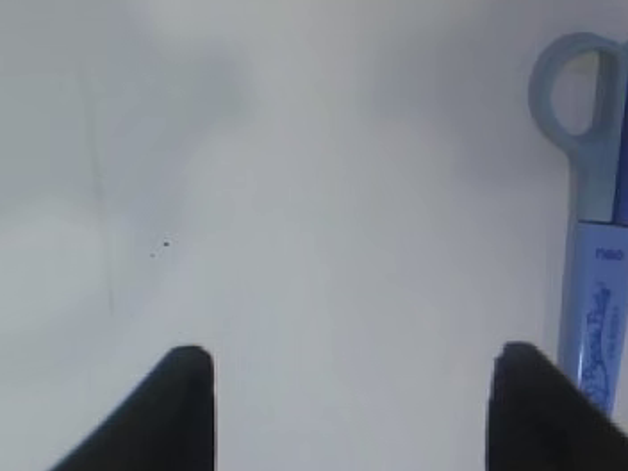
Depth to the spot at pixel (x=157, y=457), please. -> 91 mm.
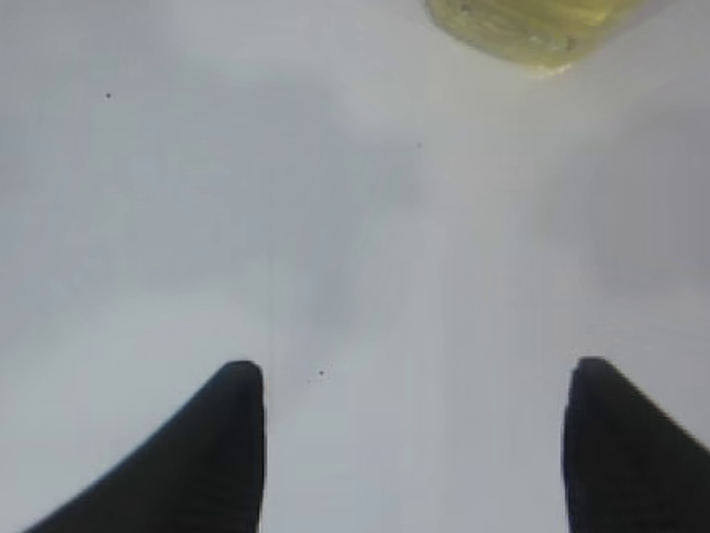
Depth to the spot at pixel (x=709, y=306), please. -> 258 mm.
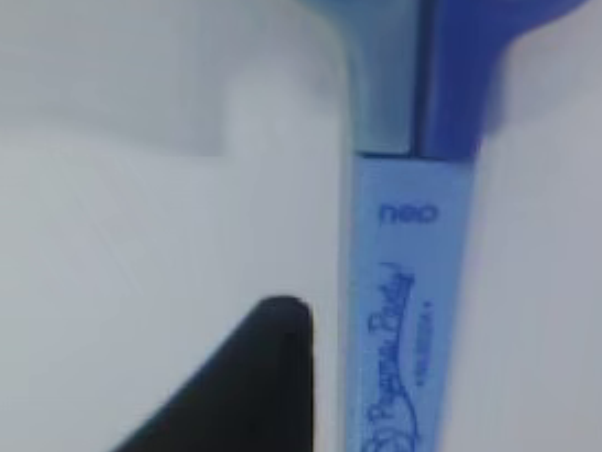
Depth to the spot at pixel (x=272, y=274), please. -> 174 mm.
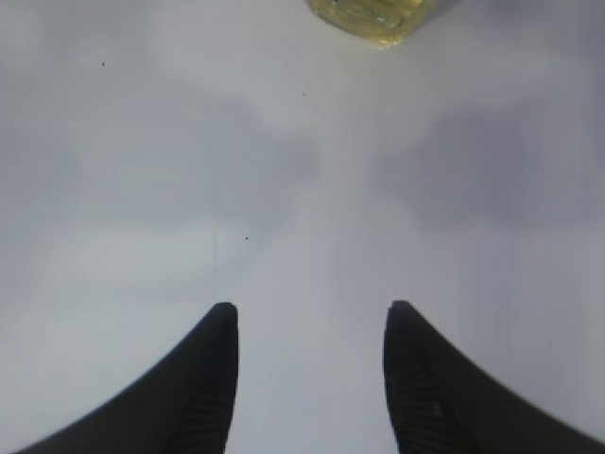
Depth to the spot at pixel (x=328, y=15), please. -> 237 mm.
